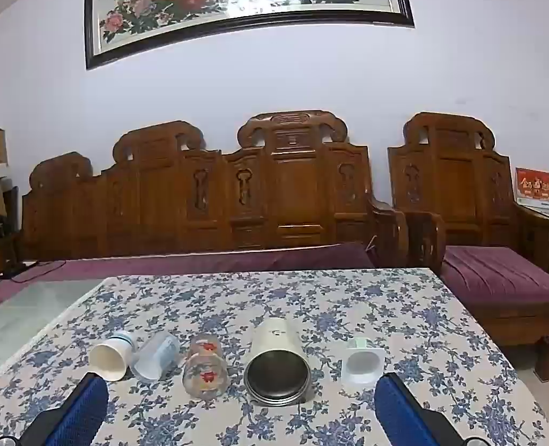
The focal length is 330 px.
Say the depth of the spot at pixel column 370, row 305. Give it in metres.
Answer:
0.69 meters
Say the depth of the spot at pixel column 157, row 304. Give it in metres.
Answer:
0.76 meters
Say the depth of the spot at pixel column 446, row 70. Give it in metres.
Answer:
1.45 meters
